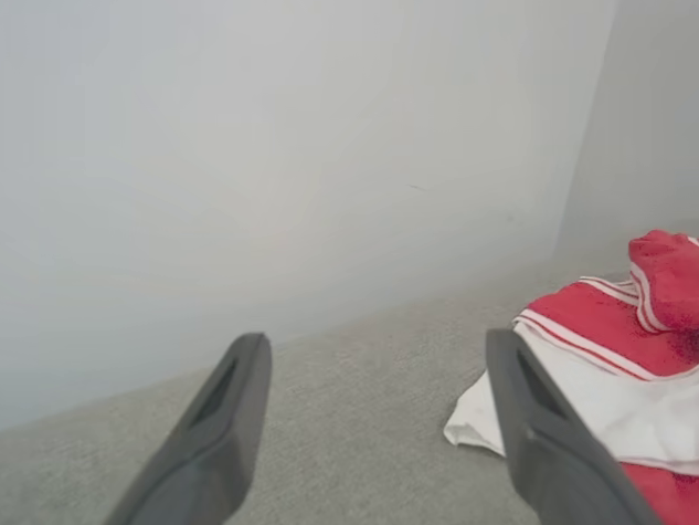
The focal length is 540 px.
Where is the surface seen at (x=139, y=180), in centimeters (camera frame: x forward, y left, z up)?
(40.7, 15.1, 5.9)

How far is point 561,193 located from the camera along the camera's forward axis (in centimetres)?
66.4

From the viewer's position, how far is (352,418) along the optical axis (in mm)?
273

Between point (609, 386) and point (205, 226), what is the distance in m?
0.321

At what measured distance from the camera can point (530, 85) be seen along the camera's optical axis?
1.827ft

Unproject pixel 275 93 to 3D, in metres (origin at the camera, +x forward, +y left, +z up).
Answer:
(0.428, 0.056, 0.130)

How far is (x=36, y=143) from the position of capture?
364 mm

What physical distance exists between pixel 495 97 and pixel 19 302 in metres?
0.452

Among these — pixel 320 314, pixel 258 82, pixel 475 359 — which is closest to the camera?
pixel 475 359

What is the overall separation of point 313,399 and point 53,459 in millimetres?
125

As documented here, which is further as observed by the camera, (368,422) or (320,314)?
(320,314)

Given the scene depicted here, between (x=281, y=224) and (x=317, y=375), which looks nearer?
(x=317, y=375)

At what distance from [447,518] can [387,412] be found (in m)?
0.070

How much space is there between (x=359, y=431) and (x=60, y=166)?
27.1 centimetres

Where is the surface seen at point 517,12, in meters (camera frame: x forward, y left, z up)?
(0.506, -0.158, 0.235)

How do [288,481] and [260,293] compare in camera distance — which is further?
[260,293]

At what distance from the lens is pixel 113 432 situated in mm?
269

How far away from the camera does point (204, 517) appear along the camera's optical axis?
0.233ft

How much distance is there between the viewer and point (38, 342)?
1.374ft

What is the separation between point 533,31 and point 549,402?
529 millimetres

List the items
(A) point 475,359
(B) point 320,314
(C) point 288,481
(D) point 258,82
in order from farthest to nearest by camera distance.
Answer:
(B) point 320,314, (D) point 258,82, (A) point 475,359, (C) point 288,481

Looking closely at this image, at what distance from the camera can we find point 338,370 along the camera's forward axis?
0.311 meters

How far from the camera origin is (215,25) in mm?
384
